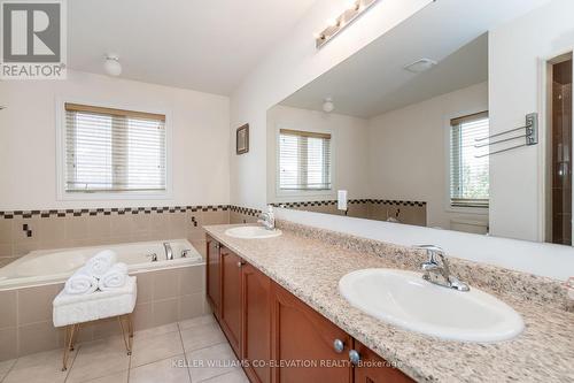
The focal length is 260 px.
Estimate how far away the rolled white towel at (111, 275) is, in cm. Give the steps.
Edge pixels: (99, 278), (127, 278)
Real span ≈ 19.4 cm
Apparent span = 127 - 99 = 28 px
Depth = focal length · real span / apparent span = 260 · 19.4 / 28 = 180.1 cm
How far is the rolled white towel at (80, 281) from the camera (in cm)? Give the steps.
Edge pixels: (64, 286), (97, 286)
Real span ≈ 21.9 cm
Apparent span = 97 - 64 = 33 px
Depth = focal length · real span / apparent span = 260 · 21.9 / 33 = 172.5 cm
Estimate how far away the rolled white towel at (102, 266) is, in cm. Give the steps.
Edge pixels: (88, 273), (113, 251)
Real span ≈ 23.8 cm
Apparent span = √((113 - 88)² + (273 - 251)²) = 33 px
Depth = focal length · real span / apparent span = 260 · 23.8 / 33 = 187.5 cm
